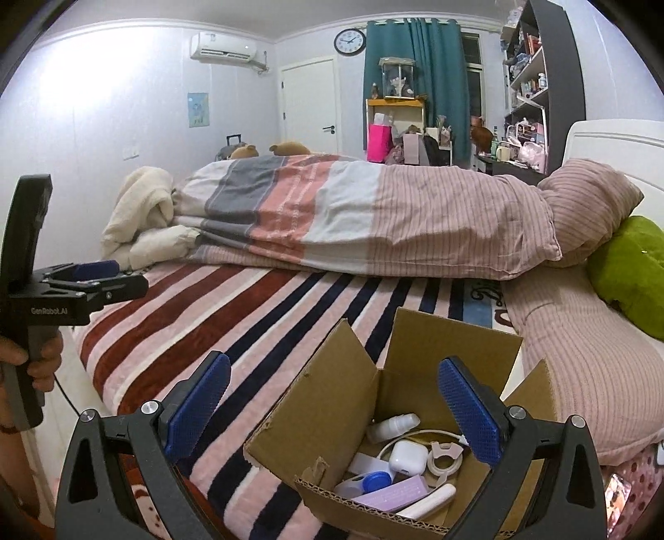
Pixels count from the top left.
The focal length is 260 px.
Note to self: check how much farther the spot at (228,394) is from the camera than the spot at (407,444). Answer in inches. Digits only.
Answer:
4.0
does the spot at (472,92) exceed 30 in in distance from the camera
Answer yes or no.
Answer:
yes
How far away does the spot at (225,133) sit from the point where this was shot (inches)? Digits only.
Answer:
92.4
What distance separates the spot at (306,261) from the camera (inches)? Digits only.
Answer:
24.4
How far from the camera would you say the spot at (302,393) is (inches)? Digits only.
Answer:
6.6
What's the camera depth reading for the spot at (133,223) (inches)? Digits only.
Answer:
25.3
